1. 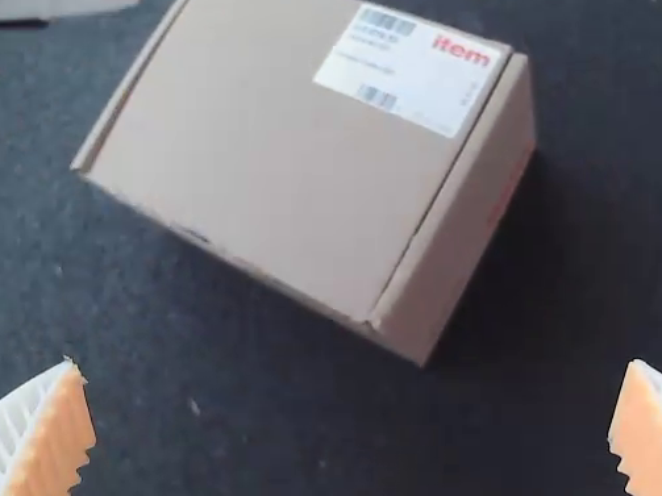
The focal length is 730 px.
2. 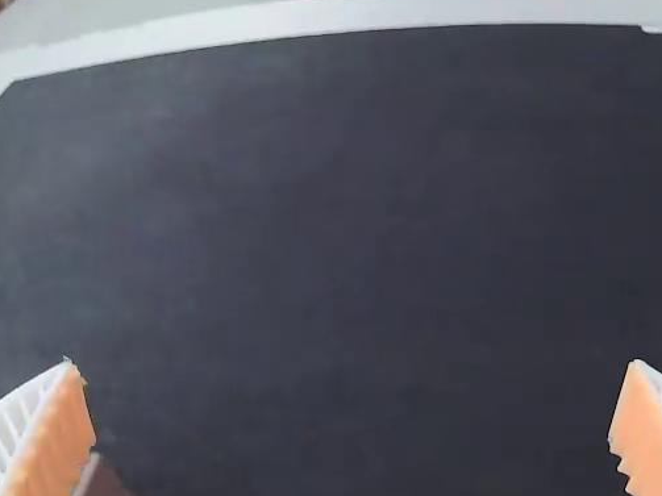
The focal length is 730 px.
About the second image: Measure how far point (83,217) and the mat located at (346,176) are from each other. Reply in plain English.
I'd say 26.4 cm.
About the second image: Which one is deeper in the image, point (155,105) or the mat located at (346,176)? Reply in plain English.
Looks like point (155,105).
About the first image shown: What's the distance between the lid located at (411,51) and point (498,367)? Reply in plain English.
It comes to 14.8 cm.
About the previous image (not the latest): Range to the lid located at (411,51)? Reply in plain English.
28.5 cm or so.
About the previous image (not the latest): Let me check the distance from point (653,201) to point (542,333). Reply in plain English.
Best guess: 8.7 cm.
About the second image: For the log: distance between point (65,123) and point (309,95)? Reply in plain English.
About 32.8 cm.
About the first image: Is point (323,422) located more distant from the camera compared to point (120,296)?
no
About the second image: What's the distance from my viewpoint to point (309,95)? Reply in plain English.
Roughly 77.6 cm from the viewpoint.
